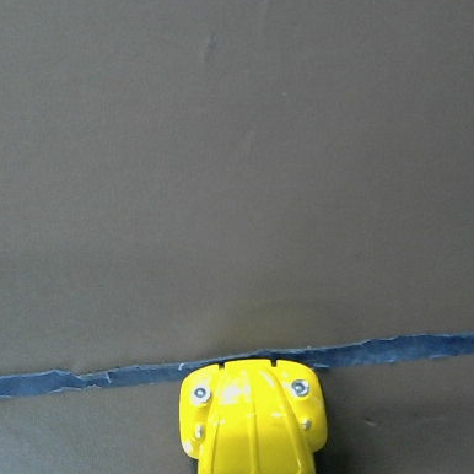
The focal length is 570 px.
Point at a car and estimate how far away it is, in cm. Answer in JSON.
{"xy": [252, 413], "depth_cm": 17.6}
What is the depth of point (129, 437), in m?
0.21
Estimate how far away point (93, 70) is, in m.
0.17
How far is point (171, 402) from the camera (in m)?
0.20
